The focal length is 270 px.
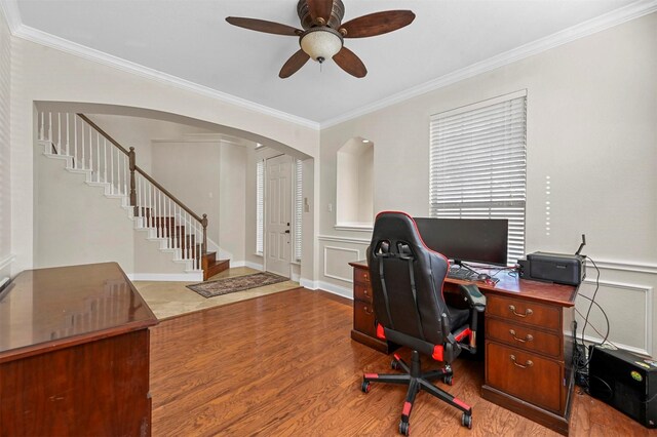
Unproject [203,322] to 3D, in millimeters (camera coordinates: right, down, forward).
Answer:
(-1410, 1178, 3080)

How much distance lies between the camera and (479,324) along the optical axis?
2270 mm

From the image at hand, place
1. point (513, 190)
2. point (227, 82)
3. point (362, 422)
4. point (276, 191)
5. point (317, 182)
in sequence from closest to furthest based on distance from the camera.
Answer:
point (362, 422)
point (513, 190)
point (227, 82)
point (317, 182)
point (276, 191)

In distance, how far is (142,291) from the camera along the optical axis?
425 cm

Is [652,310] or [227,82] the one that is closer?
[652,310]

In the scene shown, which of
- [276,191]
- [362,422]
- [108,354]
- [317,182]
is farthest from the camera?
[276,191]

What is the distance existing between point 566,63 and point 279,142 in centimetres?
316

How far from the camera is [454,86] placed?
286cm

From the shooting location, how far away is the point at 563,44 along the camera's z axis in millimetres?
2215

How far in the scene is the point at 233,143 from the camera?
6.44 metres

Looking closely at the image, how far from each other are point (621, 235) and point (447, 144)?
1585 mm

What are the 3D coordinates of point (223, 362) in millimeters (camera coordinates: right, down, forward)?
(-875, 1200, 2266)

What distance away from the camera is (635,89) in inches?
75.7

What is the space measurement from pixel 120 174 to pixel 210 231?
1996 mm

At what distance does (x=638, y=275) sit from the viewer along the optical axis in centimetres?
192

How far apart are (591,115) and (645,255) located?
3.55 ft

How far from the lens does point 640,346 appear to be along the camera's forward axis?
1.89m

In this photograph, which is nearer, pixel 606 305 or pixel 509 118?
pixel 606 305

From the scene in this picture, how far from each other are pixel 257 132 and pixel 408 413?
11.2 ft

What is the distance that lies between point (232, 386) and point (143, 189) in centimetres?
448

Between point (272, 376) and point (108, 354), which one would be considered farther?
point (272, 376)

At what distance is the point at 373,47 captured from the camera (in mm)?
2375

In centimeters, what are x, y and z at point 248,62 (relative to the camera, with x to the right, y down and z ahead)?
(-76, -150, 260)
